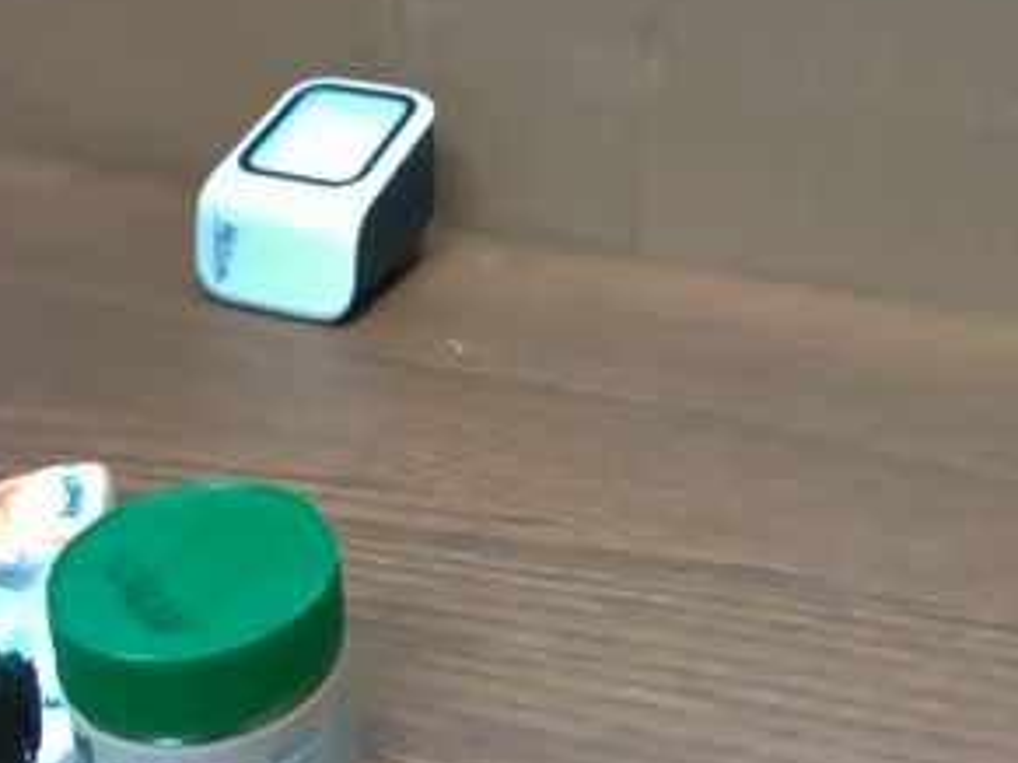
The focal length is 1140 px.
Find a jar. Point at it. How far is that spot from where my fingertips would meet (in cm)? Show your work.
Where the fingertips would meet: pixel (617, 709), depth ~ 9.5 cm
Jar: pixel (197, 579), depth ~ 26.0 cm
Forward = object depth - fingertip depth = 26.0 - 9.5 = 16.5 cm
Right of the fingertips ~ -9.7 cm
Down from the fingertips ~ 3.1 cm
Straight-line distance = sqrt(forward**2 + right**2 + down**2) = sqrt(16.5**2 + (-9.7)**2 + 3.1**2) = 19.4 cm
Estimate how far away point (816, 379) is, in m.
0.53
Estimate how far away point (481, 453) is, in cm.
46.2
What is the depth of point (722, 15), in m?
0.59
